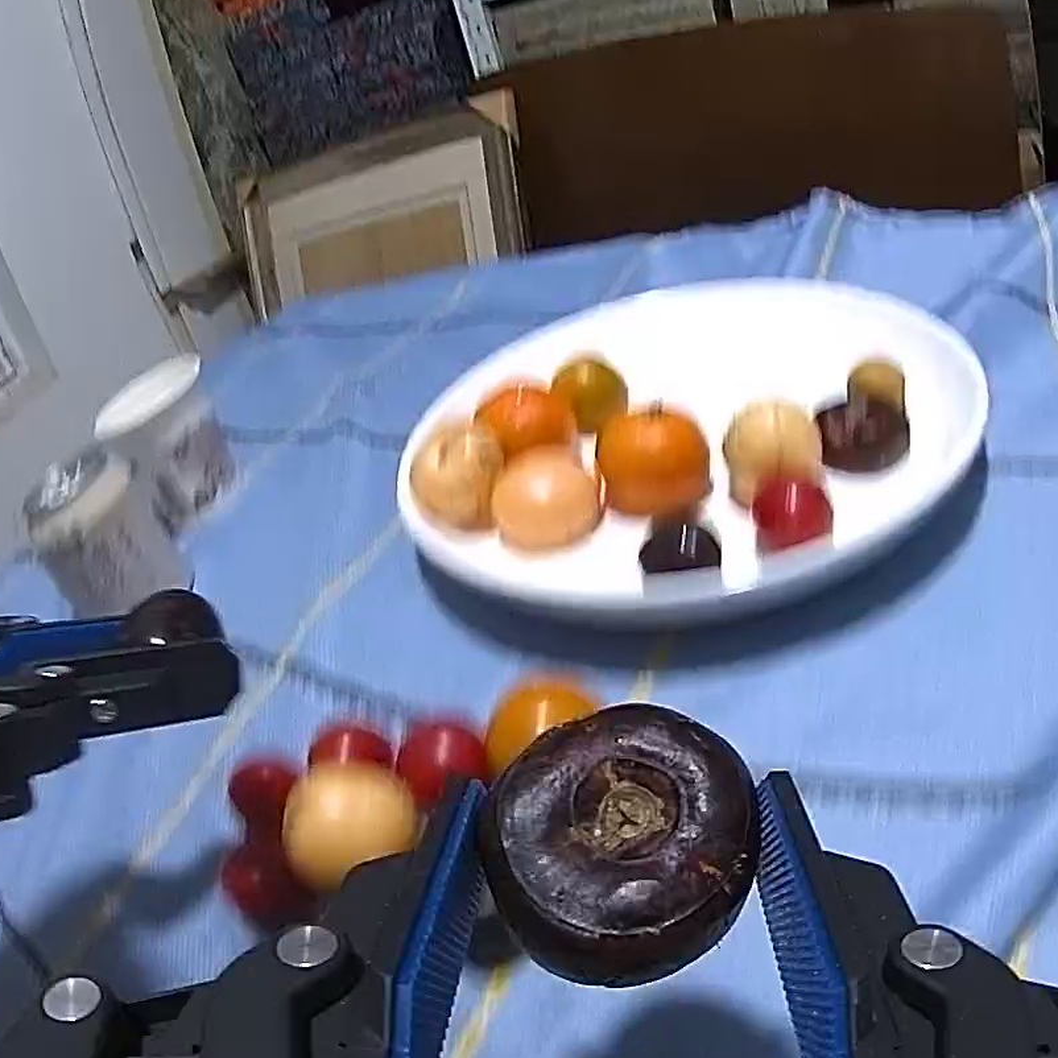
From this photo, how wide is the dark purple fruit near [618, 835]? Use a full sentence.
Edge to edge, the dark purple fruit near [618, 835] spans 39 mm.

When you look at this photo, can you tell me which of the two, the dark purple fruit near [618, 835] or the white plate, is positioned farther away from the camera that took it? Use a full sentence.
From the camera's viewpoint, the farther of the dark purple fruit near [618, 835] and the white plate is the white plate.

